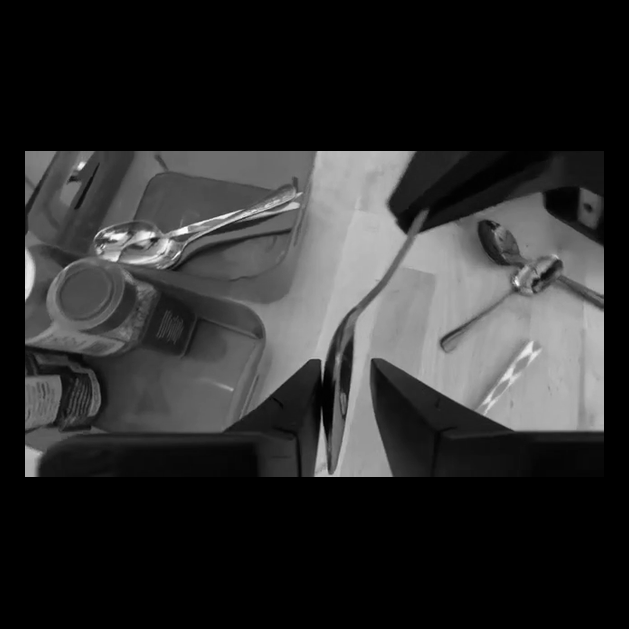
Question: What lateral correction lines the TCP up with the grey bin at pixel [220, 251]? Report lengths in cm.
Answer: left 10.6 centimeters

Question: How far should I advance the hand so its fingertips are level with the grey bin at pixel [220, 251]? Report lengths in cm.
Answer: 19.9 centimeters

